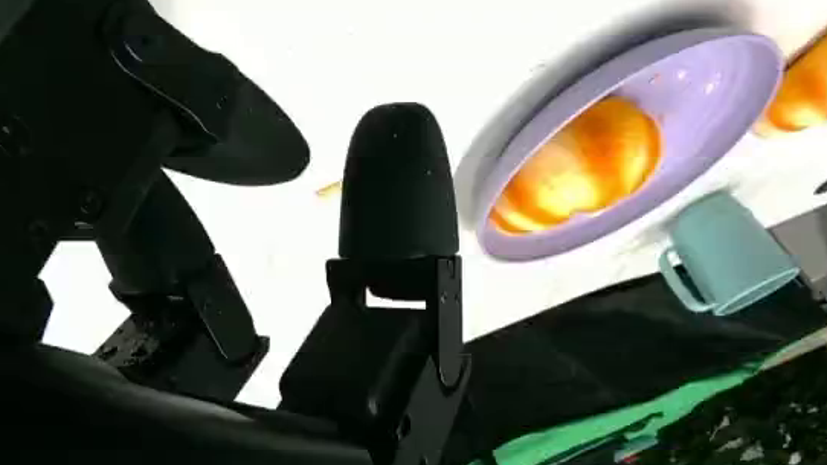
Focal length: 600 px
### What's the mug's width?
92 millimeters.

